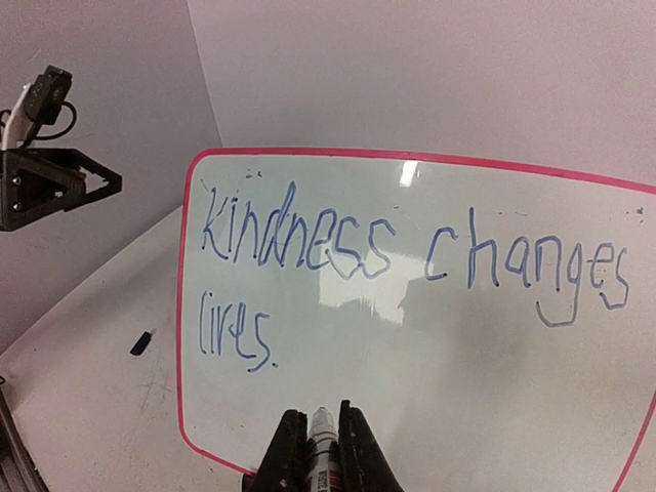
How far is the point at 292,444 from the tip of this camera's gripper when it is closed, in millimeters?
23

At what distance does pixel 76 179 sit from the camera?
0.252 metres

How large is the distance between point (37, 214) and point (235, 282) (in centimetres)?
18.9

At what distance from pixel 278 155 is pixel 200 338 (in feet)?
0.577

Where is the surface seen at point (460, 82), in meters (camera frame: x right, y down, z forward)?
(0.218, -0.256, 0.479)

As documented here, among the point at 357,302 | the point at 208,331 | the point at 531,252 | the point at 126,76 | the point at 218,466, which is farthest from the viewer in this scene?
the point at 126,76

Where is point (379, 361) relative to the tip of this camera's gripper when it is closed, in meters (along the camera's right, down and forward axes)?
(0.041, 0.032, 0.153)

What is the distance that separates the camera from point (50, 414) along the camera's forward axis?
377mm

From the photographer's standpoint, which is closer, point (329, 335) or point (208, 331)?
point (329, 335)

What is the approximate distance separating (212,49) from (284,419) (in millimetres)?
847

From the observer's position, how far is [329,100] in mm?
641

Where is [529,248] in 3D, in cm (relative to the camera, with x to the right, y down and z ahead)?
(14.1, 0.1, 20.9)

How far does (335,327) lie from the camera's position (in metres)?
0.257

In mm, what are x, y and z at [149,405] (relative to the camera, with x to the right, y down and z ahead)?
(-222, 206, 392)

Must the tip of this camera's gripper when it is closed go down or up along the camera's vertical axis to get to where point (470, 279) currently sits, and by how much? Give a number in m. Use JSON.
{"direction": "up", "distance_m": 0.030}

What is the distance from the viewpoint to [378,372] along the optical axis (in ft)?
0.810

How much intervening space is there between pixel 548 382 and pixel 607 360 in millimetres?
49

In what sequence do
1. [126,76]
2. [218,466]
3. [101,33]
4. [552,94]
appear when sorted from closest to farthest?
1. [218,466]
2. [552,94]
3. [101,33]
4. [126,76]

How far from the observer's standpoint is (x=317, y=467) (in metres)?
0.064

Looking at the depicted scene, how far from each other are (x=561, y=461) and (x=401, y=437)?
13.6 cm

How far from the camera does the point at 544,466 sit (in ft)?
0.662

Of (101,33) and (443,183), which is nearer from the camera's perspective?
(443,183)

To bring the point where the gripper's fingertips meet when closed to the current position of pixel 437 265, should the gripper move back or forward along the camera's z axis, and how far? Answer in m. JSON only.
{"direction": "forward", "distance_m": 0.138}

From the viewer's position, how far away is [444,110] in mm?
524

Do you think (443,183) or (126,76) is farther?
(126,76)

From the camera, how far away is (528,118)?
447mm

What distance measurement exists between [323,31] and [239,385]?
1.892ft
